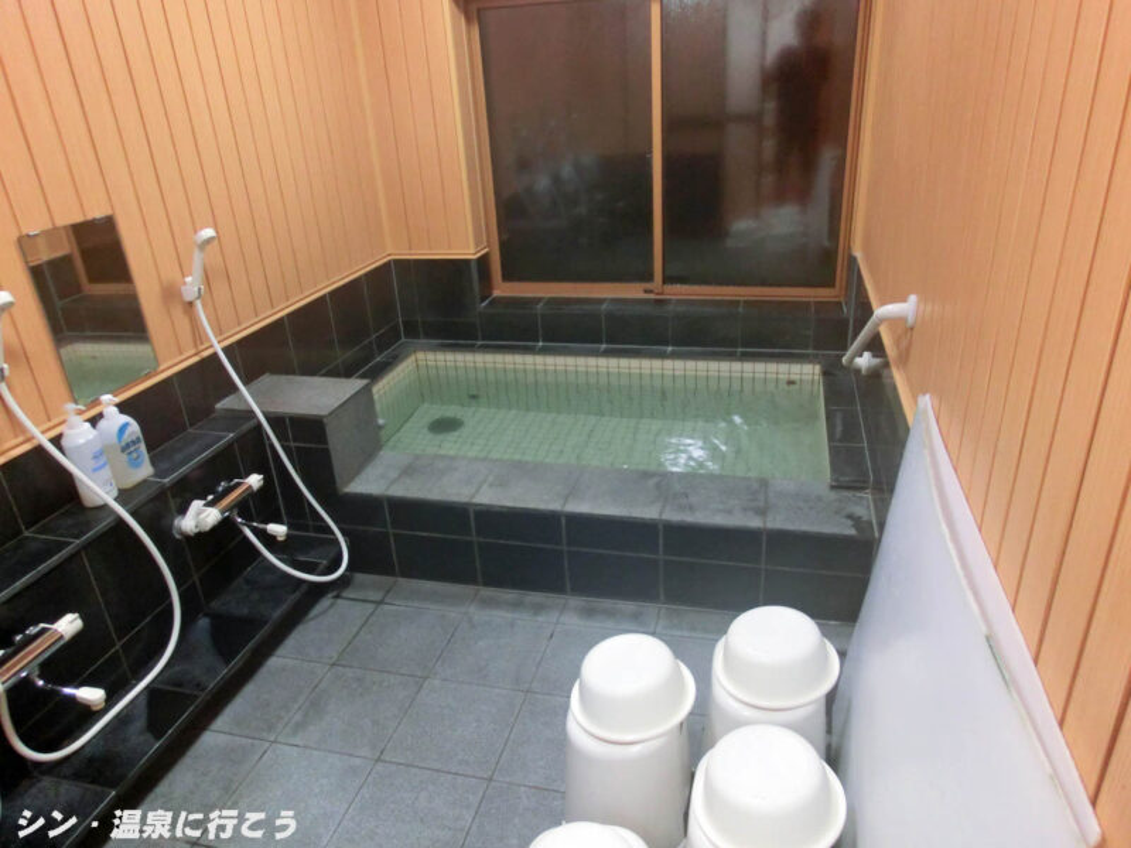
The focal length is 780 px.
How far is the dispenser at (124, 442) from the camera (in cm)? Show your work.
Endpoints: (104, 394), (136, 485)
Physical span ≈ 28.0 cm
Span in the image = √((136 - 104)² + (485 - 394)²) = 96 px
Depth = focal length · physical span / span in the image = 780 · 28.0 / 96 = 227.5 cm
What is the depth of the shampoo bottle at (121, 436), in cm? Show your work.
Endpoints: (103, 394), (136, 485)
Physical span ≈ 27.9 cm
Span in the image = √((136 - 103)² + (485 - 394)²) = 97 px
Depth = focal length · physical span / span in the image = 780 · 27.9 / 97 = 224.4 cm
